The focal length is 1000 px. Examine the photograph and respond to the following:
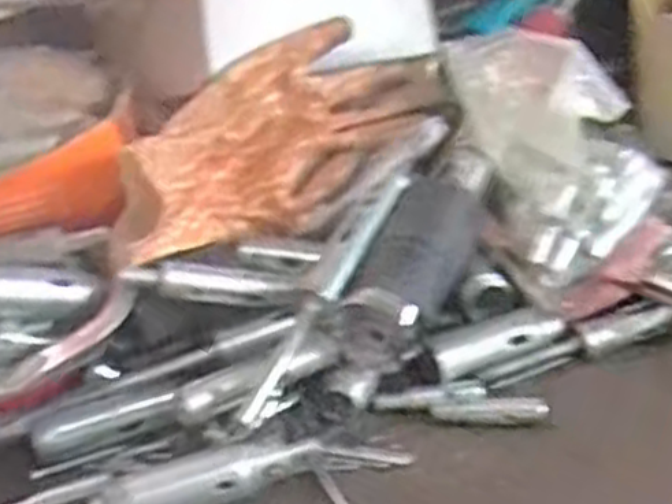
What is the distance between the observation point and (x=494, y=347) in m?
0.504

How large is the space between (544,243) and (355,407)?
132mm

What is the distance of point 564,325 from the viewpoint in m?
0.511

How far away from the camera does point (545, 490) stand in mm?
442

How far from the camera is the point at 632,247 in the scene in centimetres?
52.7

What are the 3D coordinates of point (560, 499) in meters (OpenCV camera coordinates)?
(0.097, 0.107, 0.438)

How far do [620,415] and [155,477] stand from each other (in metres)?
0.219

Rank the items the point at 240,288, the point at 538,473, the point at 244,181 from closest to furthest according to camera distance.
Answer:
the point at 538,473
the point at 240,288
the point at 244,181

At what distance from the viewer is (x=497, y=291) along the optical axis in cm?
51.8

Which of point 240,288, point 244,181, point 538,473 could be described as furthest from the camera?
point 244,181

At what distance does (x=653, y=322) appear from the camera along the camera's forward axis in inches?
20.60

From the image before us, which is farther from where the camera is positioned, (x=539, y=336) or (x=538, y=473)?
(x=539, y=336)

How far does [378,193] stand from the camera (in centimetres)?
53.6

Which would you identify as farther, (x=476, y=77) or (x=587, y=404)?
(x=476, y=77)

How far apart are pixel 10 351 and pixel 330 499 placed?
0.533ft

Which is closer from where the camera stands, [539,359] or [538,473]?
[538,473]

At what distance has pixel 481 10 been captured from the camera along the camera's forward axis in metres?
0.679

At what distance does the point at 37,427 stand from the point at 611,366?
0.281 metres

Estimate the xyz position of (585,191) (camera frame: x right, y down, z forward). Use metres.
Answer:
(0.130, -0.032, 0.528)

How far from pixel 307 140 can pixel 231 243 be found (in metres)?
0.070

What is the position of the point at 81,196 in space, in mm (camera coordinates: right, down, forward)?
(-130, -28, 512)

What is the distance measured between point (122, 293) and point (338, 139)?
0.149 meters

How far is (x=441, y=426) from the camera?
48.0 cm
